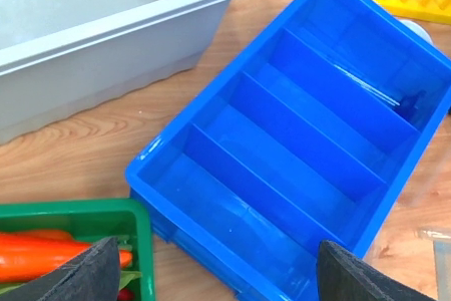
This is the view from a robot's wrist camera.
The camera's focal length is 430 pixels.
With the grey tub at 39,41 as the goal, is the required motion of the green tray at 139,252 to the left or to the right in the image?
Answer: Left
When the green tray at 139,252 is moved to the grey tub at 39,41, is the motion up or down in the image?
Answer: Up
Does a forward translation of 8 centimeters leave the gripper's fingertips short of the point level with the grey tub at 39,41?
Answer: Yes
